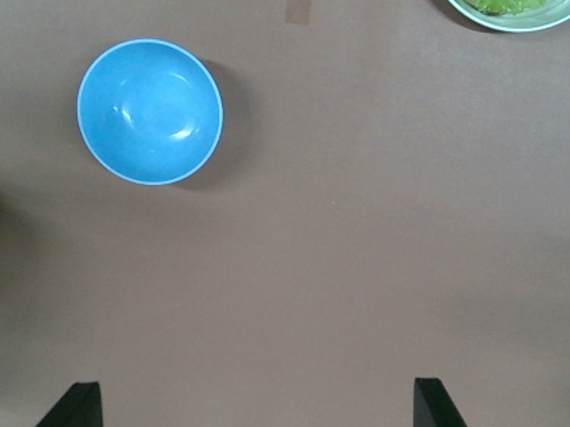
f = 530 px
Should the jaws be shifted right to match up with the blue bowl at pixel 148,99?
no
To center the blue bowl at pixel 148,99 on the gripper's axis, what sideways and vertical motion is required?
left: 0.137 m; up: 0.121 m
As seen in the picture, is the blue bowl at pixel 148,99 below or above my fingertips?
above
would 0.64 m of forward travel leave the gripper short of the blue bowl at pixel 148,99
no
